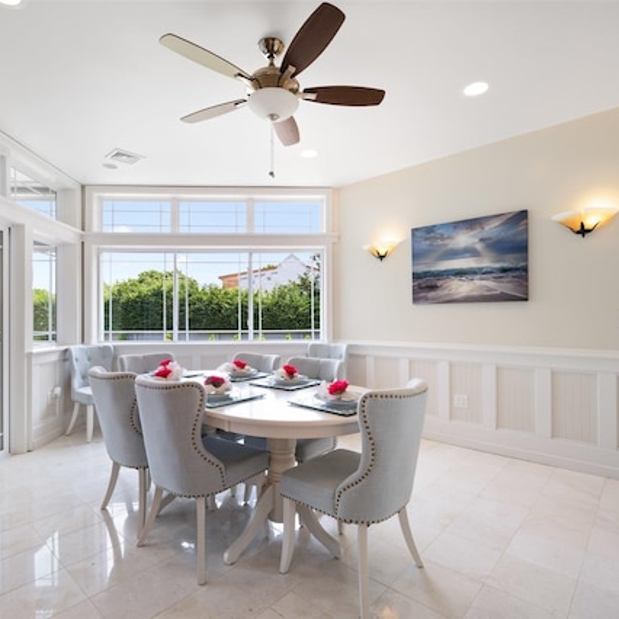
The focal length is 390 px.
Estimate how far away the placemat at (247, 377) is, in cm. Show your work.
Endpoints: (230, 379), (268, 376)
True size: about 29.7 cm
Size in pixels = sqrt((268 - 230)^2 + (379 - 376)^2) = 38 px
Distance = focal length * true size / size in pixels = 390 * 29.7 / 38 = 304.8 cm
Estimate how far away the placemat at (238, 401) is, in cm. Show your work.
Endpoints: (205, 403), (262, 398)
True size: about 33.8 cm
Size in pixels = sqrt((262 - 205)^2 + (403 - 398)^2) = 57 px
Distance = focal length * true size / size in pixels = 390 * 33.8 / 57 = 231.3 cm
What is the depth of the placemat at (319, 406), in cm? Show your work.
Endpoints: (288, 402), (357, 408)
True size: about 37.2 cm
Size in pixels = sqrt((357 - 288)^2 + (408 - 402)^2) = 69 px
Distance = focal length * true size / size in pixels = 390 * 37.2 / 69 = 210.3 cm
